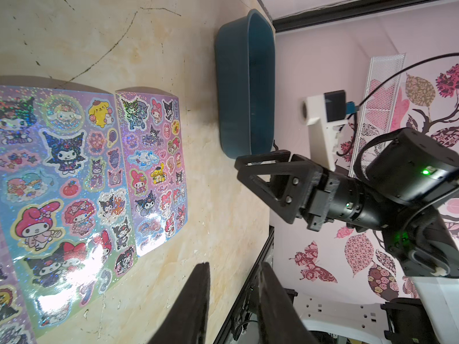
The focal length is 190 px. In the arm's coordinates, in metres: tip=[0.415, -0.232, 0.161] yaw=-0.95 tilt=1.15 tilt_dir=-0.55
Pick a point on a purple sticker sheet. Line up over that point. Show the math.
Purple sticker sheet: pixel (148, 113)
Spot straight below the gripper: (77, 224)
Offset right in the picture ≈ 0.072 m
Offset up in the picture ≈ 0.091 m
Picture right, in the arm's axes = (cos(yaw), sin(yaw)) = (cos(-0.95), sin(-0.95)) = (0.582, -0.813)
Picture up, in the arm's axes = (-sin(yaw), cos(yaw)) = (0.813, 0.582)
Move = offset right * picture right + offset up * picture up = 0.072 * (0.582, -0.813) + 0.091 * (0.813, 0.582) = (0.116, -0.006) m
Target = tip + move = (0.415, -0.232) + (0.116, -0.006) = (0.531, -0.238) m
Distance to move = sqrt(0.116^2 + (-0.006)^2) = 0.116 m
Lined up before moving (within 0.02 m)? 0.116 >= 0.02, so no
